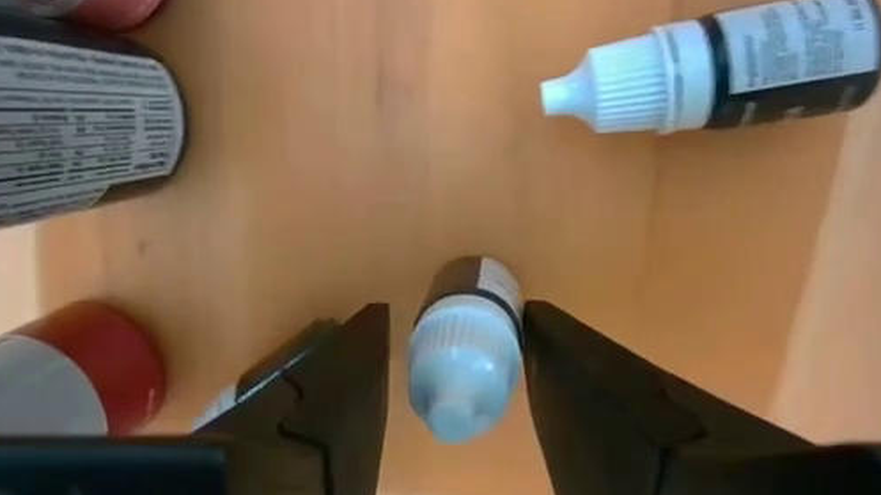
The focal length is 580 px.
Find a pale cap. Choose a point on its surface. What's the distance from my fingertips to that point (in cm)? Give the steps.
Where the fingertips would meet: at (461, 331), depth ≈ 11.0 cm
Pale cap: at (461, 364), depth ≈ 8.2 cm
Forward = object depth − fingertip depth = 8.2 − 11.0 = -2.8 cm
Right of the fingertips ≈ -0.2 cm
Down from the fingertips ≈ 0.0 cm
Distance = √(forward² + right² + down²) = √((-2.8)² + (-0.2)² + 0.0²) = 2.8 cm
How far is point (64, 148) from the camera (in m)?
0.089
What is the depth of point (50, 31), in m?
0.091
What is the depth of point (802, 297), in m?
0.108
